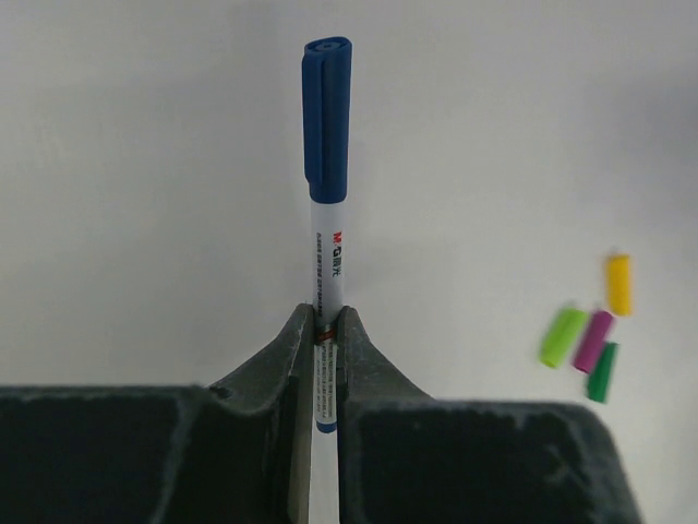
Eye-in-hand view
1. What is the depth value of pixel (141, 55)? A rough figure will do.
0.15 m.
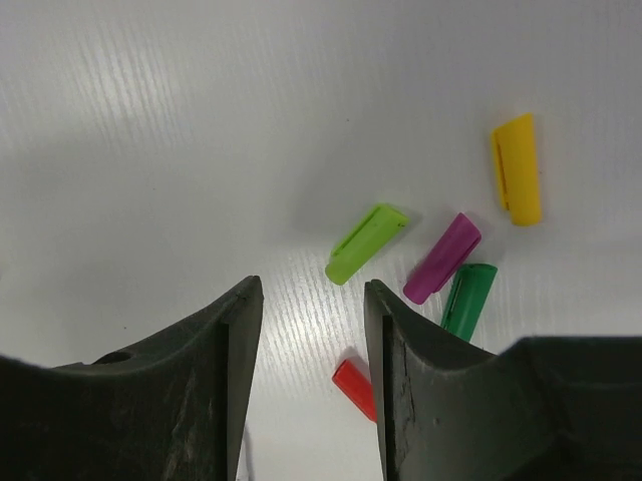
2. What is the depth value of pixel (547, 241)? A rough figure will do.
0.16 m.
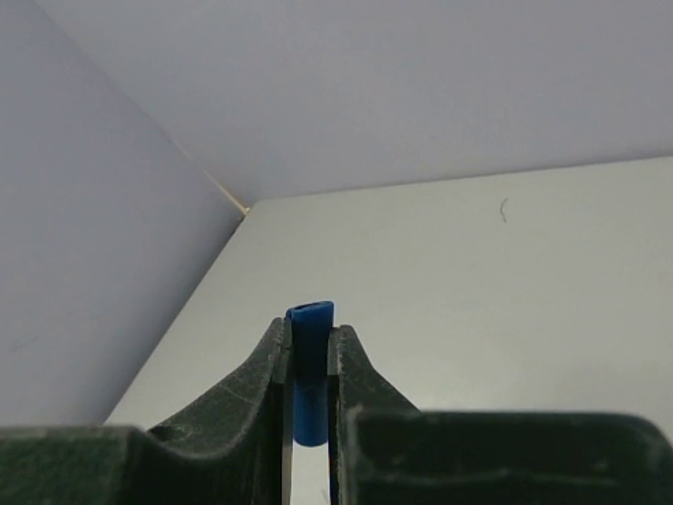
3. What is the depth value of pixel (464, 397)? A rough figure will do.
0.46 m.
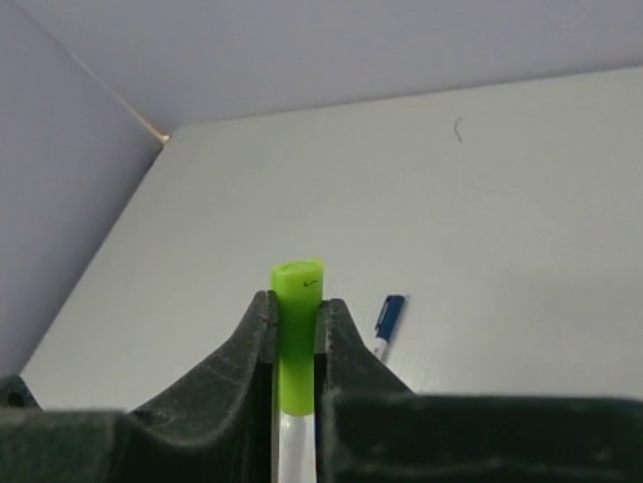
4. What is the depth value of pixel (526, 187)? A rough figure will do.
0.50 m.
